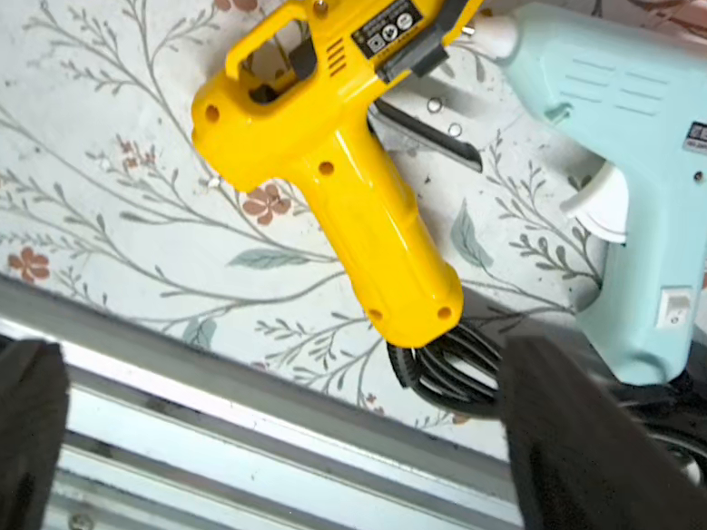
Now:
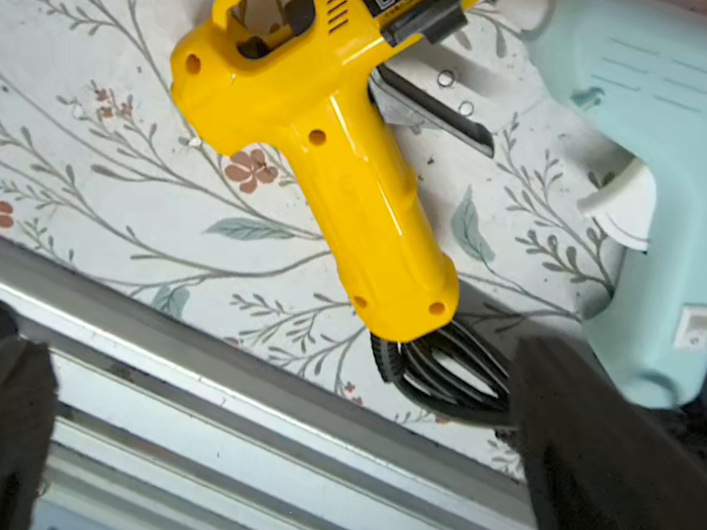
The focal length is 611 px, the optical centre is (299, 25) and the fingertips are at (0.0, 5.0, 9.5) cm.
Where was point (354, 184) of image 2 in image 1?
[362, 208]
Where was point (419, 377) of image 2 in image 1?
[435, 380]
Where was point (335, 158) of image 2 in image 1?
[343, 186]
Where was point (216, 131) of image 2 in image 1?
[234, 170]
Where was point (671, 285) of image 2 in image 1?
[649, 271]
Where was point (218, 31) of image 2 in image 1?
[232, 82]
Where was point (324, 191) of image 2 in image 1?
[335, 216]
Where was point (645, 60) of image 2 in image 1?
[604, 75]
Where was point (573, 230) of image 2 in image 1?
[559, 230]
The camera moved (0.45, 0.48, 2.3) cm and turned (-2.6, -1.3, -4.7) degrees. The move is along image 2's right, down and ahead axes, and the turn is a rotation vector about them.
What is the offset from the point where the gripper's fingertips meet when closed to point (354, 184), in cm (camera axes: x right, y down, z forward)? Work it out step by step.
Same point in image 1: (362, 208)
Lens distortion: small
Without the rotation = (362, 208) rotated by (2.6, 1.3, 4.7) degrees = (361, 184)
Parallax in x = 361 − 354 = 7 px, too small to triangulate
Depth ≈ 16.5 cm
Right of the camera ≈ 1.5 cm
Down from the camera ≈ 4.0 cm
Offset = (right, down, depth) − fingertips = (1.5, 4.0, 16.5) − (0.0, 5.0, 9.5) = (1.5, -1.0, 7.0) cm
If I closed now, would that point be between the fingertips? no
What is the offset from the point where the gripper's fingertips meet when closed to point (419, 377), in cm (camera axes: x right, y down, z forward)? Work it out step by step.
Same point in image 1: (435, 380)
Lens distortion: small, but non-square pixels can throw off triangulation
Depth ≈ 19.6 cm
Right of the camera ≈ 3.9 cm
Down from the camera ≈ 10.6 cm
Offset = (right, down, depth) − fingertips = (3.9, 10.6, 19.6) − (0.0, 5.0, 9.5) = (3.9, 5.6, 10.1) cm
If I closed now, would that point be between the fingertips? no
